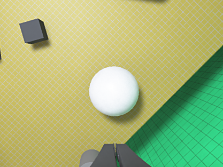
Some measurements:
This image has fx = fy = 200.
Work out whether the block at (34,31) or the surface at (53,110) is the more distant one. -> the surface at (53,110)
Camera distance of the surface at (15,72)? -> 33.0 centimeters
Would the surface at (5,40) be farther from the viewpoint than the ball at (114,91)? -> yep
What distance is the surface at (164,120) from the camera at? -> 56.3 centimeters
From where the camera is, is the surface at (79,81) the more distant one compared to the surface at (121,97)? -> yep
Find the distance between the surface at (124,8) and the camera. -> 32.7 centimeters
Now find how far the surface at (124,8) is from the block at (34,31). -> 14.9 centimeters
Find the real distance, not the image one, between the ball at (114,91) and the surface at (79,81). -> 9.1 centimeters
